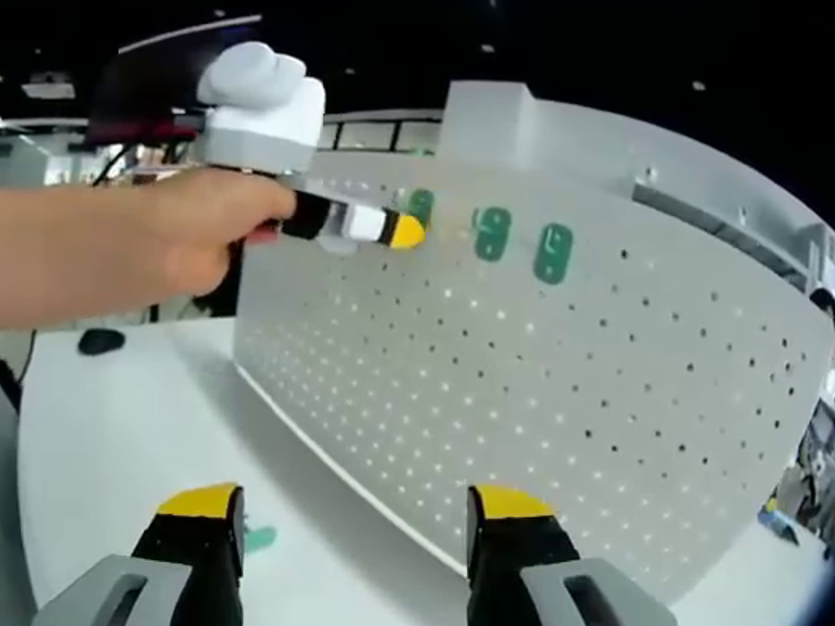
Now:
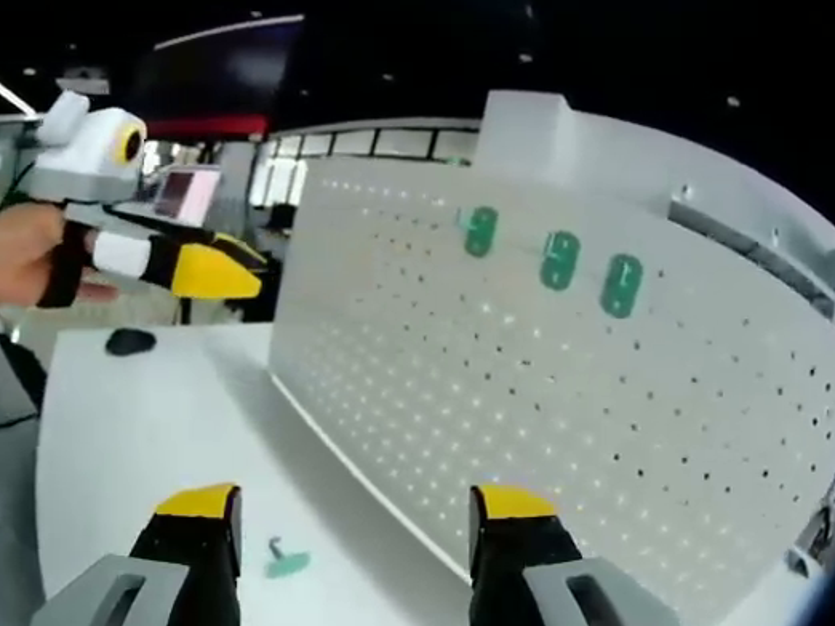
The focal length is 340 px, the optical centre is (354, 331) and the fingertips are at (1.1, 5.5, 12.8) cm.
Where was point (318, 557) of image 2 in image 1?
[283, 531]
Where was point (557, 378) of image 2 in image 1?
[524, 359]
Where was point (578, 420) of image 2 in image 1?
[547, 399]
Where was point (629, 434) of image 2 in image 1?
[599, 410]
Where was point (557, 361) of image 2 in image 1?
[523, 341]
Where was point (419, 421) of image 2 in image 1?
[390, 409]
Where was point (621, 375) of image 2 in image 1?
[588, 352]
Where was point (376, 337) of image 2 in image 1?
[342, 326]
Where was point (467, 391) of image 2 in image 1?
[435, 376]
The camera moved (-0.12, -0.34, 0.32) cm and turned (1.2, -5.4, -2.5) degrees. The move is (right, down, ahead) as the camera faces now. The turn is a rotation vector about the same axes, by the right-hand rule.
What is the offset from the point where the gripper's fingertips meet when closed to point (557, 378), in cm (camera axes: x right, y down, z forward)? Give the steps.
In image 1: (524, 359)
Lens distortion: too large to triangulate
Depth by eye ≈ 21.9 cm
Right of the camera ≈ 15.1 cm
Down from the camera ≈ 3.5 cm
Offset = (right, down, depth) - fingertips = (15.1, 3.5, 21.9) - (1.1, 5.5, 12.8) = (14.0, -2.0, 9.1) cm
Between the fingers? no
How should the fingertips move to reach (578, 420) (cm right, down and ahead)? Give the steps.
In image 1: (547, 399)
Lens distortion: too large to triangulate
Depth by eye ≈ 20.5 cm
Right of the camera ≈ 16.5 cm
Down from the camera ≈ 6.5 cm
Offset = (right, down, depth) - fingertips = (16.5, 6.5, 20.5) - (1.1, 5.5, 12.8) = (15.4, 1.0, 7.7) cm
Between the fingers? no
